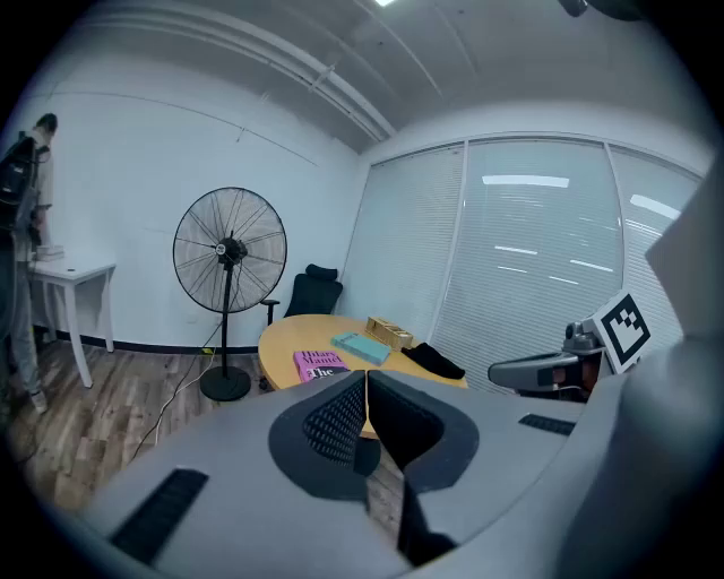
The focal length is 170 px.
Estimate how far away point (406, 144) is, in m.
1.418
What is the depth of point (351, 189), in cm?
191.1
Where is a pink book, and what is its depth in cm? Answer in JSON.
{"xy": [322, 364], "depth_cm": 51.5}
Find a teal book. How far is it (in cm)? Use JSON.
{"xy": [362, 346], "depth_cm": 73.3}
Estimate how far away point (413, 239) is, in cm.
129.4
